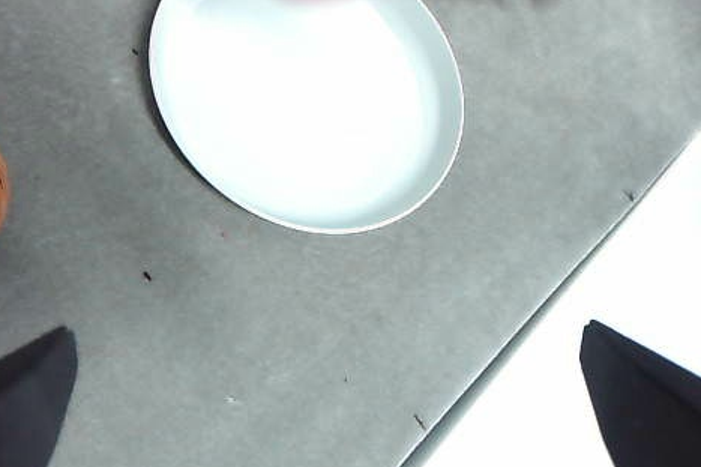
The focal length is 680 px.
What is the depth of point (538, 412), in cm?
38.8
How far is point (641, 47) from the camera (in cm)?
52.1
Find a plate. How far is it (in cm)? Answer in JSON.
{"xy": [311, 101], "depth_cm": 39.6}
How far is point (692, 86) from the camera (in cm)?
52.8
